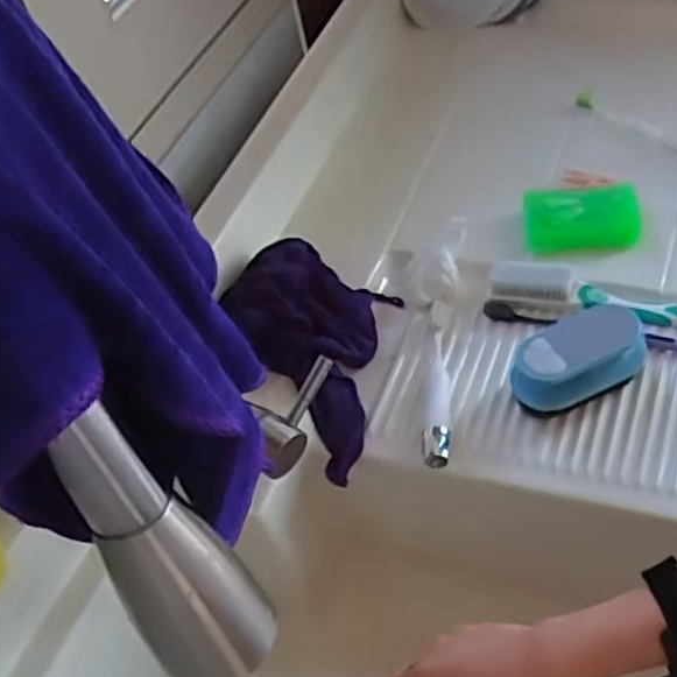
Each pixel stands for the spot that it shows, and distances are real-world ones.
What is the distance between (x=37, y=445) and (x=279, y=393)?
1.438ft

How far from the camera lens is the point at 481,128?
1.249 meters

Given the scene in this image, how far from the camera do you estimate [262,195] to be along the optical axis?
1396 mm

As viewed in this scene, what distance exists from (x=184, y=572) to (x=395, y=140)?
43.15 inches

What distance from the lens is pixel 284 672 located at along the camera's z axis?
0.632 m

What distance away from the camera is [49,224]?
0.231 metres

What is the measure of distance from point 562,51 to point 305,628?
0.850 metres

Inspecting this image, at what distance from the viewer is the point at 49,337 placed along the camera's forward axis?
9.15 inches

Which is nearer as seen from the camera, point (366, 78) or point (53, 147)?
point (53, 147)

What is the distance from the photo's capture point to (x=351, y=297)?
700mm

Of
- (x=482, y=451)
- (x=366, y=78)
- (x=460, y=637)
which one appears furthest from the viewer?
(x=366, y=78)

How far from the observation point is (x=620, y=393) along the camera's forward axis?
597 millimetres

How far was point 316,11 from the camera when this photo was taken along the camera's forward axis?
1.126 metres

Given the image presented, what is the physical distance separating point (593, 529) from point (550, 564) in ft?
0.233

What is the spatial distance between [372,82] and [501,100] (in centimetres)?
19.7

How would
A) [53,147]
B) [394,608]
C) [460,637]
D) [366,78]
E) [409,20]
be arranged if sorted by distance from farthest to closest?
[366,78] → [409,20] → [394,608] → [460,637] → [53,147]

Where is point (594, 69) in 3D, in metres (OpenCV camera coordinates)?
(0.366, -0.376, 1.093)

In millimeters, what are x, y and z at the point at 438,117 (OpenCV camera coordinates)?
(163, -341, 1236)

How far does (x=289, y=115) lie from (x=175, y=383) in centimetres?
107.1

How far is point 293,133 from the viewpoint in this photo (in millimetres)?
1298

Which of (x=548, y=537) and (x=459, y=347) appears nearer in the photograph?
(x=548, y=537)

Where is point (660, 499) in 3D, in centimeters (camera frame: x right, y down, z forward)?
(24.3, 12.0, 53.4)

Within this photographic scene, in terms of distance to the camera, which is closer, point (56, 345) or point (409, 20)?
point (56, 345)
